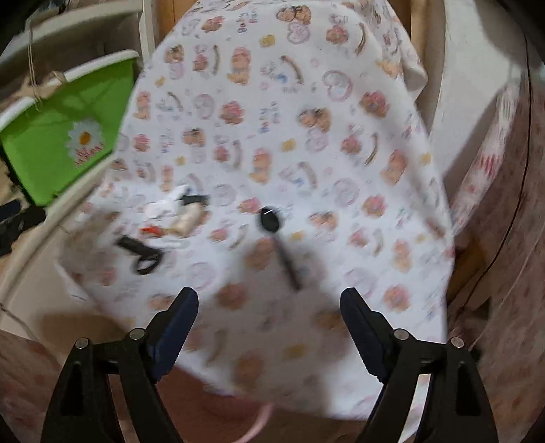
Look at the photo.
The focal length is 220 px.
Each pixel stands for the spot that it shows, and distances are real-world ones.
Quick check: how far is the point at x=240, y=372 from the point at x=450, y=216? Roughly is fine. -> 38 cm
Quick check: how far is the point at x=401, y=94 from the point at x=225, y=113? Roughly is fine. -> 21 cm
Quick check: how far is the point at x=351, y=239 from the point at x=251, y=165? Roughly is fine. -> 16 cm
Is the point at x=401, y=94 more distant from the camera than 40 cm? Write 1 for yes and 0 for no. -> 0
